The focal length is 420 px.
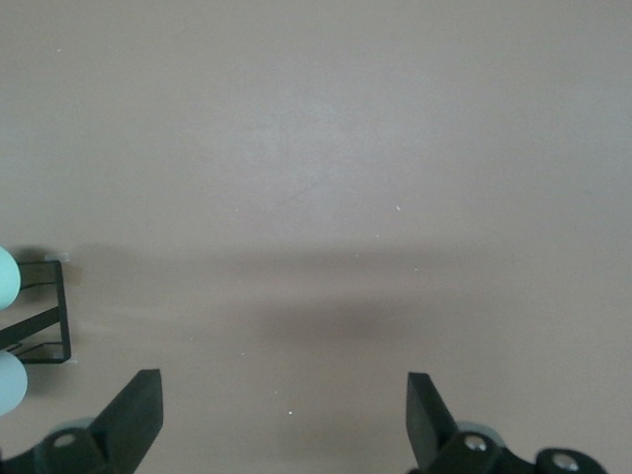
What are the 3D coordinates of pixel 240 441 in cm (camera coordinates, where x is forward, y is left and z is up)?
(55.0, 9.9, -27.0)

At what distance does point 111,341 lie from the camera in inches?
21.06

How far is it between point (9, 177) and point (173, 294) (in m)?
0.249

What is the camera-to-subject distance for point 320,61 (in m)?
0.489

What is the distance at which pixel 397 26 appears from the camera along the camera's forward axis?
0.483m

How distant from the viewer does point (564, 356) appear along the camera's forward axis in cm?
53.1

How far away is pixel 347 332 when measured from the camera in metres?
0.530

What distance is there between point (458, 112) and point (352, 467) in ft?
1.562

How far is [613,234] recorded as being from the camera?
1.677 ft

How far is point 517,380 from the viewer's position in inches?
21.09

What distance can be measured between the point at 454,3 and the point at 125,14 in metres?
0.390

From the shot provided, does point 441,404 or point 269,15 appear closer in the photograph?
point 441,404

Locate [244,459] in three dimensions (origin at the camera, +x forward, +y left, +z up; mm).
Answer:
(553, 96, -296)

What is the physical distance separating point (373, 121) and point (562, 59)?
236 mm

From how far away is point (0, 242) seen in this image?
52.0 cm

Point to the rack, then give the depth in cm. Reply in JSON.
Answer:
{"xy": [47, 314], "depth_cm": 49.3}

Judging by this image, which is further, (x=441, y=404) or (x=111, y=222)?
(x=111, y=222)
